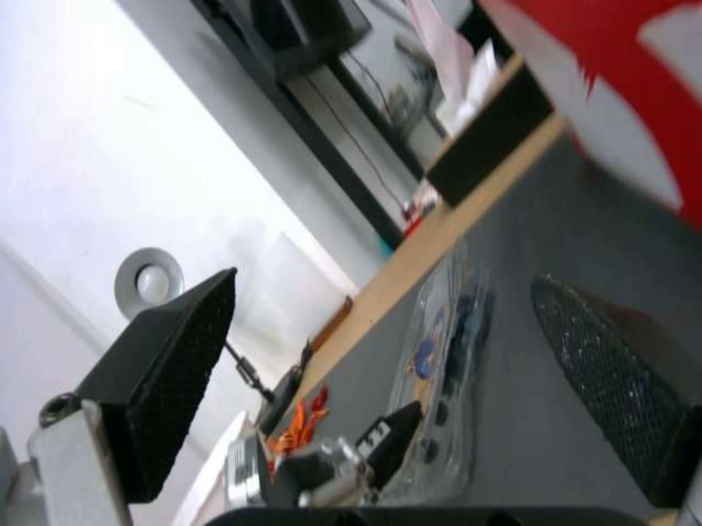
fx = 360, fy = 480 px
The range from the camera to the red-and-white bag at pixel column 621, row 95 is 17.2 cm.
The range from the camera to the container at pixel column 439, row 358 is 35.9 cm.
The range from the camera to pixel column 60, row 166 is 98.5 cm.
The range from the camera to pixel column 164, row 36 is 86.8 cm.
